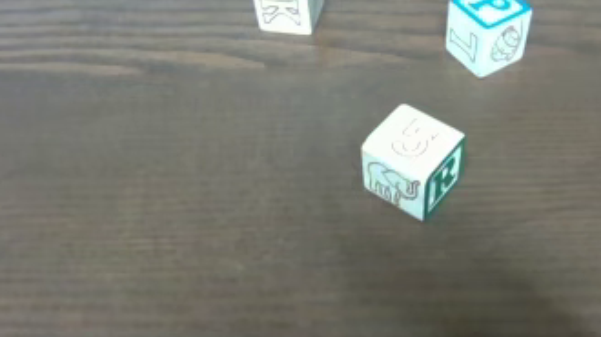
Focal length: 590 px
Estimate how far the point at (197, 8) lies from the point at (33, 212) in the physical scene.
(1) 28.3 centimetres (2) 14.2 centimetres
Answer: 2
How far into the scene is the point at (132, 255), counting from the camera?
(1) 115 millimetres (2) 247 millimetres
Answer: 2
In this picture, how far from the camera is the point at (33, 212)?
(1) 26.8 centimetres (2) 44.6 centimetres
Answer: 1
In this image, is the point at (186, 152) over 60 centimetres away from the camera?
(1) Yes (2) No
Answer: 2
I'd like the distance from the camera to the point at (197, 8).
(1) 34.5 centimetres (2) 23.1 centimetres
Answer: 1
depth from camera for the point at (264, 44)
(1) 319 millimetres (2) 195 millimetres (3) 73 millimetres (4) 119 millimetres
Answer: 1
